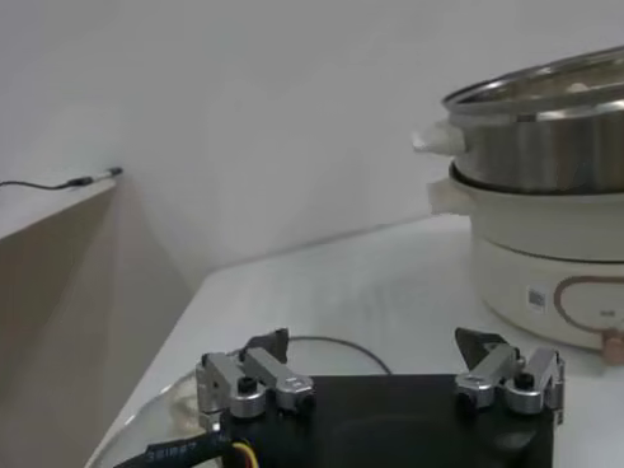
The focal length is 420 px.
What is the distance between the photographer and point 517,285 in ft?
1.161

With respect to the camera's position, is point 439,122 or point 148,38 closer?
point 439,122

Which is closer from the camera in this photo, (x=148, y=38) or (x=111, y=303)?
(x=148, y=38)

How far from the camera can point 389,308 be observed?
19.40 inches

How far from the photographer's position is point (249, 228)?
29.73 inches

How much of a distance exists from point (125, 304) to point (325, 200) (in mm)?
431

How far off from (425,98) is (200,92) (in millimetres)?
361

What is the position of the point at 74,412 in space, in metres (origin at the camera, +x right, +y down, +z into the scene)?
(-0.492, 0.372, 0.908)

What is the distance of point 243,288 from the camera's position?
667mm

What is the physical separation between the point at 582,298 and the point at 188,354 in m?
0.434

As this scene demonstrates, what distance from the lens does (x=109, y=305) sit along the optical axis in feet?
2.694

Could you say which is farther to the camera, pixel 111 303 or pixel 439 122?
pixel 111 303

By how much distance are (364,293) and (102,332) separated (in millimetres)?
569

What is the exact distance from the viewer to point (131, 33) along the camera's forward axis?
2.165 ft

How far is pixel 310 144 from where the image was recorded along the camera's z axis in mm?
700

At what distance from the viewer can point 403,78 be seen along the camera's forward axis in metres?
0.656

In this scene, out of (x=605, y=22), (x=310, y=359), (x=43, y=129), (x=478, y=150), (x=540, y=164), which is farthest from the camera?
(x=43, y=129)

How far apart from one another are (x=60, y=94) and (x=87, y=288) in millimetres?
340

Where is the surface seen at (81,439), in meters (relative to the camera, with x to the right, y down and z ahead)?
(-0.489, 0.438, 0.930)

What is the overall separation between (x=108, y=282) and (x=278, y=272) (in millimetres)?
345

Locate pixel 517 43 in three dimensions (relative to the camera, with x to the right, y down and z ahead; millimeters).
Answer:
(324, -298, 627)

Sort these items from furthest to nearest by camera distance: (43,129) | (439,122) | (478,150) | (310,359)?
(43,129) > (310,359) > (439,122) > (478,150)

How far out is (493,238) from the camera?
36.8 centimetres
